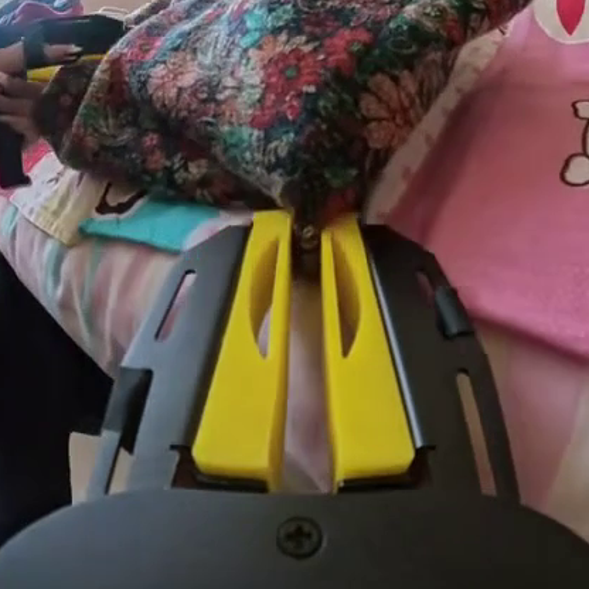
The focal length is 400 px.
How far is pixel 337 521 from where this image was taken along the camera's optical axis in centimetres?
5.1

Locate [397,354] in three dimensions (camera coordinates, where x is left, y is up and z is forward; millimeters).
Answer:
(-21, -13, 80)

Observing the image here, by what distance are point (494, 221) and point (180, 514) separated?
145 mm

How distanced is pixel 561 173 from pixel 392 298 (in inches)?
4.63

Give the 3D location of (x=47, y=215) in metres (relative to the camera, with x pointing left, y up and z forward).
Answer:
(0.222, 0.064, 0.311)

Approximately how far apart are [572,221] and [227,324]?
0.132m

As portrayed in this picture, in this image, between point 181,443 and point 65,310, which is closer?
point 181,443

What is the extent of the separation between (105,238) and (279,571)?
0.255 meters

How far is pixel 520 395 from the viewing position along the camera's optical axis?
112 mm

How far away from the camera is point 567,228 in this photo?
0.127 m

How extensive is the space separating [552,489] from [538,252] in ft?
0.264

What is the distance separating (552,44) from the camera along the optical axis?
223 millimetres

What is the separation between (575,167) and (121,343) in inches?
10.30

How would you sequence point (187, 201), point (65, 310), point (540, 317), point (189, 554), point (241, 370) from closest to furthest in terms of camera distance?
point (189, 554)
point (241, 370)
point (540, 317)
point (187, 201)
point (65, 310)

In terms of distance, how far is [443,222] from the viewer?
0.152 metres

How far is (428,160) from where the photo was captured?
0.582ft

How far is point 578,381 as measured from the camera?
0.106 meters

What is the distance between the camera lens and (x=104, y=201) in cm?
27.0

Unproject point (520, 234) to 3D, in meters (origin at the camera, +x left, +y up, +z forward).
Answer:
(-0.086, 0.021, 0.135)

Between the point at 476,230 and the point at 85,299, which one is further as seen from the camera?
the point at 85,299

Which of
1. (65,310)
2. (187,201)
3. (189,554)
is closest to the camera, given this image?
(189,554)

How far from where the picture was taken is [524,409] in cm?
11.0

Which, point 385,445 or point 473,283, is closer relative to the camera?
point 385,445
